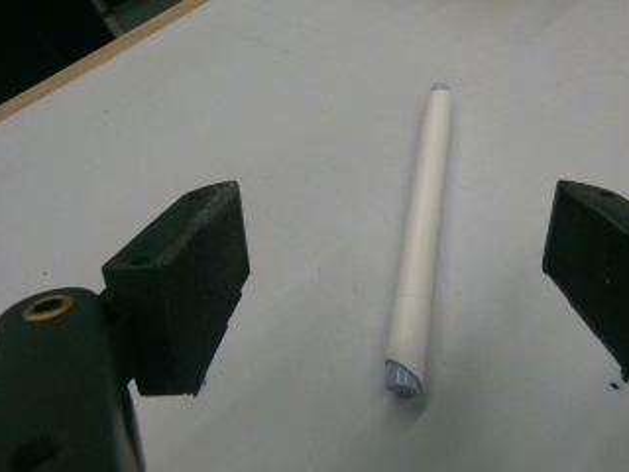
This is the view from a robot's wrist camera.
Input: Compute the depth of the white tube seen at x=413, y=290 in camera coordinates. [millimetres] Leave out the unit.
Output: 149
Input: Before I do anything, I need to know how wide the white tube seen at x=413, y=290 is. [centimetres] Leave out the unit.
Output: 1.3
